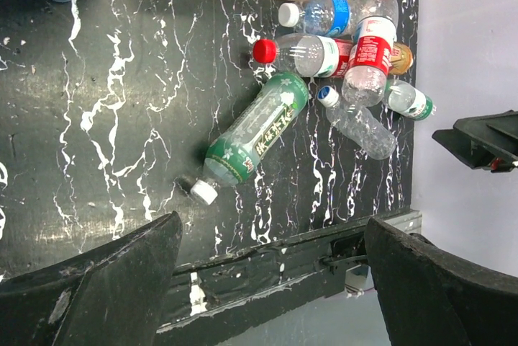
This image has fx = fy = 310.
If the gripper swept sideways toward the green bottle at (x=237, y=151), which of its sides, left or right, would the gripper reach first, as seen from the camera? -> right
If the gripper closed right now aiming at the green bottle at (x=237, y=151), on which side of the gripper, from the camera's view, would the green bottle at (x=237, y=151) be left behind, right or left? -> left
